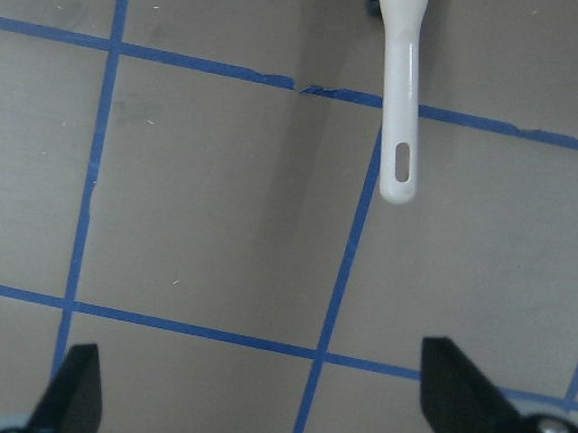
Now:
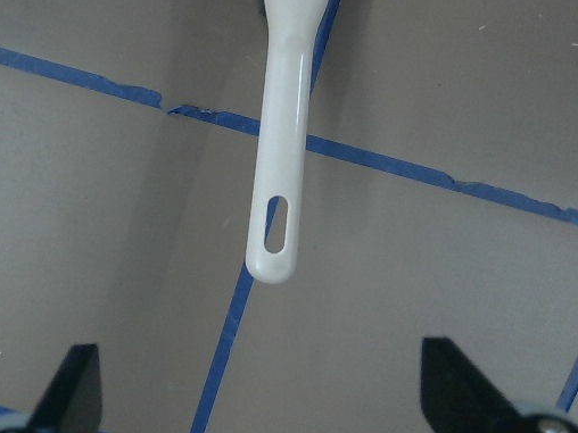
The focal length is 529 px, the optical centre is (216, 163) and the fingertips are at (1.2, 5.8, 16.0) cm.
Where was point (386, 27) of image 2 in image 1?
[462, 18]
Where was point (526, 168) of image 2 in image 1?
[573, 117]
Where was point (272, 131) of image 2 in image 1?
[394, 97]
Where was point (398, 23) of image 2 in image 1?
[471, 14]
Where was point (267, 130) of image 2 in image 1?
[391, 97]
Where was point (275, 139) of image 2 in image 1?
[398, 103]
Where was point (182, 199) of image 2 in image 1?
[311, 156]
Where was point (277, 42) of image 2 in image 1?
[392, 36]
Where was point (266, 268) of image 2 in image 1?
[397, 193]
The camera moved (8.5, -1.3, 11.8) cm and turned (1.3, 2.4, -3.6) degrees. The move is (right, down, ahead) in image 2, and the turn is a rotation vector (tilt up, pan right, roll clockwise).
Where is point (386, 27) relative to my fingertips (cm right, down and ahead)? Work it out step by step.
Match in image 1: (462, 18)
Lens distortion: small
Without the rotation = (462, 18) rotated by (-1.3, -2.4, 3.6) degrees = (442, 48)
Shift in x = 442 − 386 = 56 px
Pixels from centre = 442 − 216 = 226 px
Depth = (focal length × move right − pixels from centre × move ahead) ÷ shift = (529 × 8.5 − 226 × 11.8) ÷ 56 = (4496.5 − 2666.8) ÷ 56 = 1829.7 ÷ 56 = 32.7 cm
Right of the camera = (x − centre x) × depth ÷ focal length = (386 − 216) × 32.7 ÷ 529 = 10.5 cm
Down from the camera = (y − centre y) × depth ÷ focal length = (27 − 163) × 32.7 ÷ 529 = -8.4 cm
From the fingertips = (right, down, depth) − fingertips = (10.5, -8.4, 32.7) − (1.2, 5.8, 16.0) = (9.3, -14.2, 16.7) cm
Would closing now pinch that exact spot? no
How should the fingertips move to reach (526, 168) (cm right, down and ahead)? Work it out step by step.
Match in image 1: (573, 117)
Lens distortion: small, but the point shifts too little to triangulate reliably
Depth by eye ≈ 33.2 cm
Right of the camera = (x − centre x) × depth ÷ focal length = (526 − 216) × 33.2 ÷ 529 = 19.5 cm
Down from the camera = (y − centre y) × depth ÷ focal length = (168 − 163) × 33.2 ÷ 529 = 0.3 cm
From the fingertips = (right, down, depth) − fingertips = (19.5, 0.3, 33.2) − (1.2, 5.8, 16.0) = (18.3, -5.5, 17.2) cm
Would closing now pinch that exact spot? no
